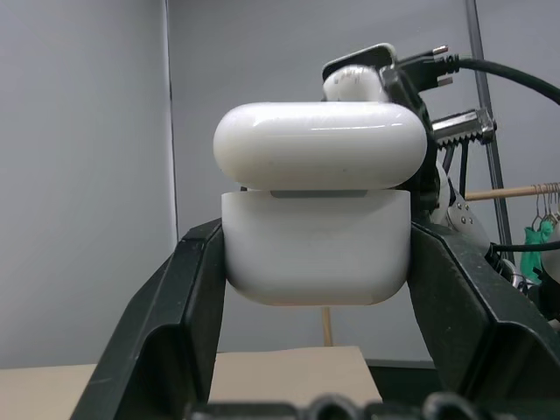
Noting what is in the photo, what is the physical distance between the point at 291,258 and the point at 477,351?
0.044m

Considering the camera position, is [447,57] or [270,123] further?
[447,57]

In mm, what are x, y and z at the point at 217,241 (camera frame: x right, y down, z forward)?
(-16, 8, 89)

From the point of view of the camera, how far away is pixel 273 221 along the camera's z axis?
0.293 ft

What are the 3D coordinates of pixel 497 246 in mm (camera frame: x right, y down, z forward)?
(183, 29, 288)

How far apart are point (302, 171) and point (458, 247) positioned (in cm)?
3.8

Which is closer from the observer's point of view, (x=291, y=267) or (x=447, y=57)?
(x=291, y=267)

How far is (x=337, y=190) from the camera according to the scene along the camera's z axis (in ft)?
0.293

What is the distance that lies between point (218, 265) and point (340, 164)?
0.131 ft

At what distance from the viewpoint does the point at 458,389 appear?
0.066 m

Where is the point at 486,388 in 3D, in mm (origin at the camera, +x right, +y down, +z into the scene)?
(38, 33, 63)

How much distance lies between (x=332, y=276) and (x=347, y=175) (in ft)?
0.085

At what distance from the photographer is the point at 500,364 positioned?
61mm

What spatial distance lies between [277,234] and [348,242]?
18mm

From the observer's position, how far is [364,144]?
0.078 m

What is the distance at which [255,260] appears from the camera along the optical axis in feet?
0.291

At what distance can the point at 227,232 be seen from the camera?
9.2cm

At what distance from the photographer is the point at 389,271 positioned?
0.087m

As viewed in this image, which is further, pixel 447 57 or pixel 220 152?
pixel 447 57

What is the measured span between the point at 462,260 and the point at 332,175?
3.3cm

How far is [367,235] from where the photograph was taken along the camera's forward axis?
87 millimetres
